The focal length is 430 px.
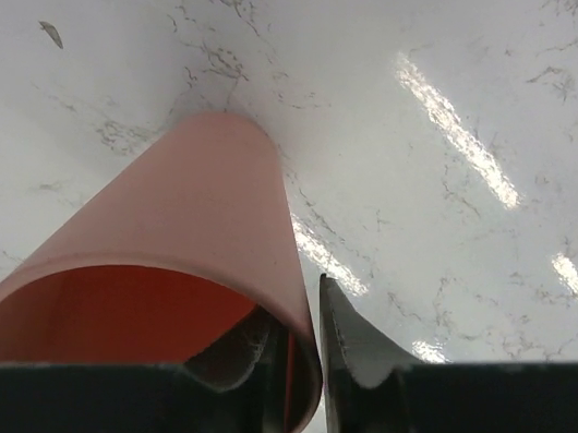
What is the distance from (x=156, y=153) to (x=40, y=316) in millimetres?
63

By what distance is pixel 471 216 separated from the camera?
220 mm

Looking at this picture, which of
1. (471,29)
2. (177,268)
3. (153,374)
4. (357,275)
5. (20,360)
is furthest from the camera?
(357,275)

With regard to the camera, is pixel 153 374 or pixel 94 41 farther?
pixel 94 41

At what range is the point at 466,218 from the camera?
0.221 metres

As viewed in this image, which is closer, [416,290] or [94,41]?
[94,41]

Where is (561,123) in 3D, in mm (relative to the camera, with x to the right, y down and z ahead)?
(128, -44, 193)

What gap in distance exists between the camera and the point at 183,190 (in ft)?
0.397

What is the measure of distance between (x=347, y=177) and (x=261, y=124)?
0.164ft

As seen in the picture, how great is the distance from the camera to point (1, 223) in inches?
9.82

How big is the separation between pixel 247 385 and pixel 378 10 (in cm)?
17.0

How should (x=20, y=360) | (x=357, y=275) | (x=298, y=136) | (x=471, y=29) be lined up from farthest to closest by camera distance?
(x=357, y=275)
(x=298, y=136)
(x=471, y=29)
(x=20, y=360)

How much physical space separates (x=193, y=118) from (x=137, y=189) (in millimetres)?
88

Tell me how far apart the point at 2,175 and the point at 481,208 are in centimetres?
25.5

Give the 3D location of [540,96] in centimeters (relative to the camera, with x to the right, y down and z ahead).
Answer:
(11.5, -5.5, 18.9)

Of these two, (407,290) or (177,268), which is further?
(407,290)

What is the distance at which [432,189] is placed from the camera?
0.215 m

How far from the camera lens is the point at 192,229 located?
4.06 inches

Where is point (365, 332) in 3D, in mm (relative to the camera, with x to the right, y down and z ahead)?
(17, 26, 93)

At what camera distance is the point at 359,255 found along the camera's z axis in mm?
237

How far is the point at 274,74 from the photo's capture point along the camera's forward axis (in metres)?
0.197

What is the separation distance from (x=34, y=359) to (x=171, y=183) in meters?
0.062

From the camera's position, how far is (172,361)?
0.151 metres
